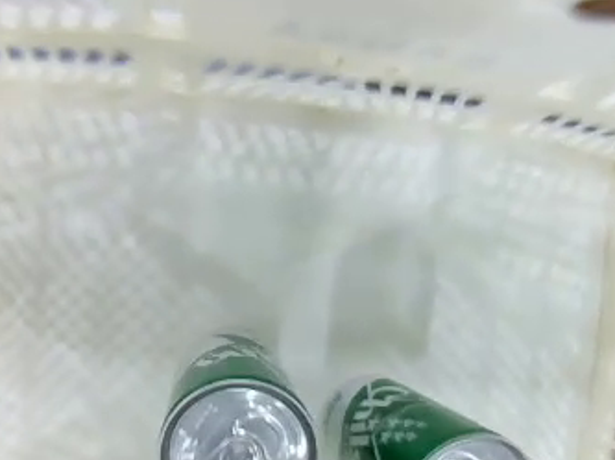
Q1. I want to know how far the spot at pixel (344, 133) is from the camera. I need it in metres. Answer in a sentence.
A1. In camera coordinates, the spot at pixel (344, 133) has a depth of 0.337 metres.

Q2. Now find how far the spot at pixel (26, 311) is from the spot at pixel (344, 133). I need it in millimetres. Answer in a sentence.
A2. The spot at pixel (344, 133) and the spot at pixel (26, 311) sit about 182 millimetres from each other.

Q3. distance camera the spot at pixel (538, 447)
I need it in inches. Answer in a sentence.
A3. The distance from the camera to the spot at pixel (538, 447) is 14.0 inches.

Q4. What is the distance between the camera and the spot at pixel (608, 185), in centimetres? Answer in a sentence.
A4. The spot at pixel (608, 185) sits 36.3 centimetres from the camera.

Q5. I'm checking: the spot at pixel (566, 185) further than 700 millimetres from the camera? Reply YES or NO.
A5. NO

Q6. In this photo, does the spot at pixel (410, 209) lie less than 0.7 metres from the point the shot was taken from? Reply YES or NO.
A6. YES

